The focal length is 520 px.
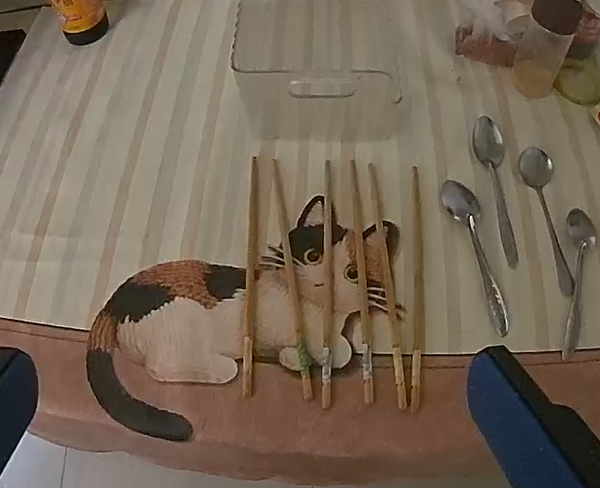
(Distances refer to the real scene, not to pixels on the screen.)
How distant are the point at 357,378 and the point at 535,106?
36.6cm

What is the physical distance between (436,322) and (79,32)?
0.530 metres

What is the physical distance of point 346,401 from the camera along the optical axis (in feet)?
1.336

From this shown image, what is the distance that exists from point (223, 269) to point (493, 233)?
25.4 centimetres

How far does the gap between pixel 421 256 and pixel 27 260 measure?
0.374 meters

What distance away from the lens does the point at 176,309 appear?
44.1 cm

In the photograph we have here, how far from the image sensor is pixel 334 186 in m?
0.496

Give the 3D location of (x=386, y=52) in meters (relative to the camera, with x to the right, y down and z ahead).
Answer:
(0.103, -0.219, 0.569)

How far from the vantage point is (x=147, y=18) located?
1.991 feet

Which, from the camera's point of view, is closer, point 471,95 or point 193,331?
point 193,331

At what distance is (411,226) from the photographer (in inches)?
18.73

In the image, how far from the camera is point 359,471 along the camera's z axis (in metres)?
0.427

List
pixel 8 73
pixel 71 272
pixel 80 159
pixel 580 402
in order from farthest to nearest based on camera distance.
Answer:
pixel 8 73 > pixel 80 159 > pixel 71 272 > pixel 580 402

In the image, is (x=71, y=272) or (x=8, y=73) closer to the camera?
(x=71, y=272)

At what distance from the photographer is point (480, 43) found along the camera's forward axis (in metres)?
0.556

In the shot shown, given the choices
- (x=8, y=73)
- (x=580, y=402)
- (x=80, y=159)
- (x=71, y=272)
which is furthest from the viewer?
(x=8, y=73)

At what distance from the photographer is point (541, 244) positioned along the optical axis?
1.528 feet

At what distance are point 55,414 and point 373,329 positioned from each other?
11.15 inches

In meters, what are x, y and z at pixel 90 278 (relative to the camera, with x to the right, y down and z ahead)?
(-0.193, 0.035, 0.453)

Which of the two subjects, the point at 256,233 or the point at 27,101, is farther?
the point at 27,101

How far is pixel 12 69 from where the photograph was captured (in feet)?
1.883

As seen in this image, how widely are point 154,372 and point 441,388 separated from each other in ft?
0.783

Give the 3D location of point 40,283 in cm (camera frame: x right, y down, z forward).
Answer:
(-24.4, 4.2, 45.0)
